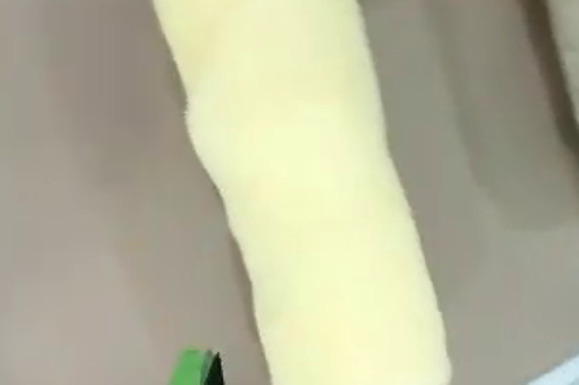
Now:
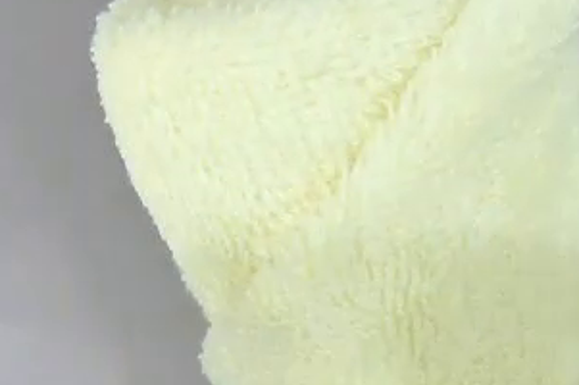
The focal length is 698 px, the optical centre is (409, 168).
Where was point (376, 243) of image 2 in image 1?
[281, 13]
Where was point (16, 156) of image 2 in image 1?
[75, 77]
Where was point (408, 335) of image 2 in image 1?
[296, 55]
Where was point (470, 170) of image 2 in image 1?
out of view
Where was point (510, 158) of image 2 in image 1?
out of view
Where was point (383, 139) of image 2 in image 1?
out of view
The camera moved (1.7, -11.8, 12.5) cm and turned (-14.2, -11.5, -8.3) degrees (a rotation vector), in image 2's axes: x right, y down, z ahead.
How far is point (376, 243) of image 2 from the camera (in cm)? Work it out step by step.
In image 1: (281, 13)
Lens distortion: small
Corrected for the turn = (281, 13) rotated by (14.2, 11.5, 8.3) degrees = (456, -188)
Shift in y = -188 - 243 = -431 px
Pixels from centre = -188 - 168 = -356 px
Depth = (focal length · move down - pixels from centre · move ahead) / shift = (698 · (-11.8) - (-356) · 12.5) / (-431) = (-8236.4 - (-4450)) / (-431) = -3786.4 / (-431) = 8.8 cm
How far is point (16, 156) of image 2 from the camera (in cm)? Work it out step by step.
In image 1: (75, 77)
Lens distortion: too large to triangulate
Depth by eye ≈ 14.3 cm
